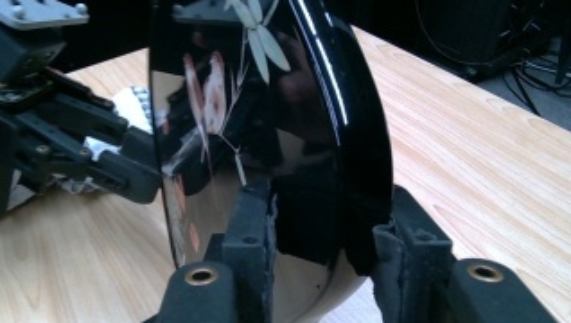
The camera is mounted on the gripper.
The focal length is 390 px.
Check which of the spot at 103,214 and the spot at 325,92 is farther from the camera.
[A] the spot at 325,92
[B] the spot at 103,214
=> [B] the spot at 103,214
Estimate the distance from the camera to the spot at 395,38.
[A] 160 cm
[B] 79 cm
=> [A] 160 cm
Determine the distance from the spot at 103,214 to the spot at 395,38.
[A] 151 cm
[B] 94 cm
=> [A] 151 cm
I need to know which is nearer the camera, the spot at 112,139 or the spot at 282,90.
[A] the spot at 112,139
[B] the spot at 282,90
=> [B] the spot at 282,90
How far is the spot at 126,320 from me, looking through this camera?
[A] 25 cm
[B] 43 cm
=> [A] 25 cm
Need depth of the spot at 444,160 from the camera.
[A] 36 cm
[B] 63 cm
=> [A] 36 cm
